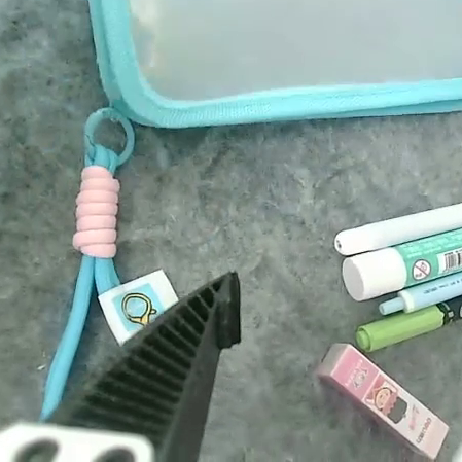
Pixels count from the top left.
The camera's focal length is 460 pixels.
- range the white pen @ (451,218) to the glue stick @ (425,259) (meters): 0.03
- the pink eraser longest visible dimension (meters): 0.06
- lens-to-glue stick distance (meters): 0.21
